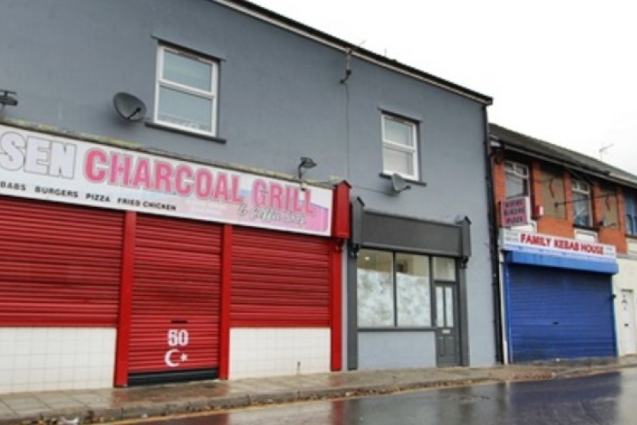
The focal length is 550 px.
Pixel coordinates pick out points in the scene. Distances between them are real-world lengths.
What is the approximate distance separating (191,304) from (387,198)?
20.2ft

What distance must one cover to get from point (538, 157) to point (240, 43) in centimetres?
1156

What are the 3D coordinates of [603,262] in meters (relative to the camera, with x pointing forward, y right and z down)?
(20.23, 10.50, 1.88)

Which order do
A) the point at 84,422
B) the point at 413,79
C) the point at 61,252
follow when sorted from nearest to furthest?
the point at 84,422
the point at 61,252
the point at 413,79

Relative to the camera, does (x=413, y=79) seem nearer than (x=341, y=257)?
No

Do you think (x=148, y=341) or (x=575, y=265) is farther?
(x=575, y=265)

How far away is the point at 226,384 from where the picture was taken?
1024 cm

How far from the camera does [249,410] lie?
8179 mm

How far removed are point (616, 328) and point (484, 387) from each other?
12.3 m

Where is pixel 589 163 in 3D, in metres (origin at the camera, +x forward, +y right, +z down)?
(24.32, 11.85, -2.09)

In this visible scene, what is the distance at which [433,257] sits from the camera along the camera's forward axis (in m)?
15.4

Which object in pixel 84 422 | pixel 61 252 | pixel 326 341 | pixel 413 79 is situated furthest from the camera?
pixel 413 79

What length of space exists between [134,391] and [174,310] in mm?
1886

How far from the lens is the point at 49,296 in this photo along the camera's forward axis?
9311 millimetres

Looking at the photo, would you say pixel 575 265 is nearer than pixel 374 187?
No

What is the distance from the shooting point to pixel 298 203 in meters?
12.7

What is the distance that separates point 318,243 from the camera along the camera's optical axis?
1305cm

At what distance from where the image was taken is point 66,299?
9.46 metres

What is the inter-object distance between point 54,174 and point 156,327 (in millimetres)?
3332

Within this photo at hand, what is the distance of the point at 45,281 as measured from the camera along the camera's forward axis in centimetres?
932

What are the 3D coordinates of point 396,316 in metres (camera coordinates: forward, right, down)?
(14.15, 2.03, 2.72)

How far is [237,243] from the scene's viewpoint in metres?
11.8

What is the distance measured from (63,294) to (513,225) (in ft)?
41.9
